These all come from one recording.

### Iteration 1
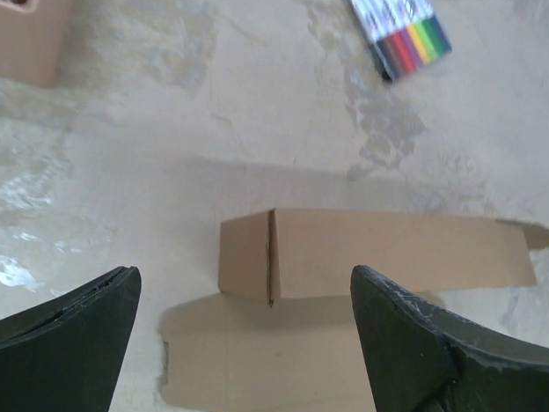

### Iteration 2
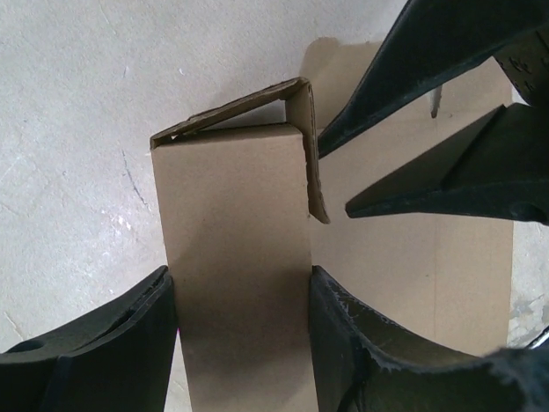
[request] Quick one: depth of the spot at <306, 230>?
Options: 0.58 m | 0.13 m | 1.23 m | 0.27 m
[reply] 0.13 m
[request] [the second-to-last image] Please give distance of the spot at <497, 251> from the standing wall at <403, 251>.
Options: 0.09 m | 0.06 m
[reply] 0.09 m
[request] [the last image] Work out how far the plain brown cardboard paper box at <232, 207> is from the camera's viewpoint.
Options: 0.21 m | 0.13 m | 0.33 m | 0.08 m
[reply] 0.13 m
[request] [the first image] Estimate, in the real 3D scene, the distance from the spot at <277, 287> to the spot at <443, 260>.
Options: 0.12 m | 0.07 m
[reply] 0.12 m
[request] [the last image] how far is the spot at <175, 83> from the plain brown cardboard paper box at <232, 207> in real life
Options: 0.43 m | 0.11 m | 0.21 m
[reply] 0.11 m
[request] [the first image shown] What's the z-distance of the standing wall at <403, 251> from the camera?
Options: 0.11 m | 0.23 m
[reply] 0.23 m
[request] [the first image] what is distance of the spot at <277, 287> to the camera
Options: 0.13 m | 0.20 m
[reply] 0.20 m
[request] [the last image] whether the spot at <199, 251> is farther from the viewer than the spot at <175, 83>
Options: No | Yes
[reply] No
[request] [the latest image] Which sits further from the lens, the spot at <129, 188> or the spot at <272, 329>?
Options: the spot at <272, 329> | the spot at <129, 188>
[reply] the spot at <129, 188>
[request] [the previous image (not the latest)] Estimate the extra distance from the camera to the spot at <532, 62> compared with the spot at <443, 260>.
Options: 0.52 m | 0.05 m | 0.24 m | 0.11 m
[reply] 0.24 m
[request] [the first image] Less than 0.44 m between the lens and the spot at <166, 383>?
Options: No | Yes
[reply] Yes
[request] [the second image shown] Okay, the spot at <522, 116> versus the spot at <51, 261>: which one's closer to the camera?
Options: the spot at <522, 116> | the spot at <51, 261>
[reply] the spot at <522, 116>
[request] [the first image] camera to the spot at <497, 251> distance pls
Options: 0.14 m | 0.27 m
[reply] 0.27 m
